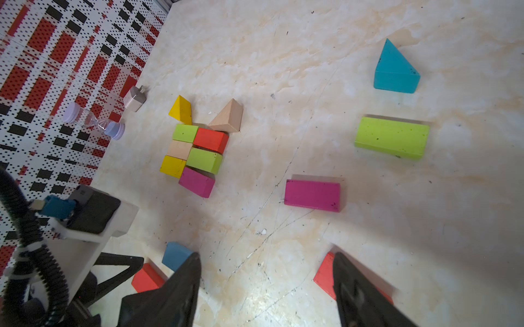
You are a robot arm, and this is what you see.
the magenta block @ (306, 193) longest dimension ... 2.3 inches
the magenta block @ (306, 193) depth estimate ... 8.1 inches
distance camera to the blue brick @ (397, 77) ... 7.5 inches
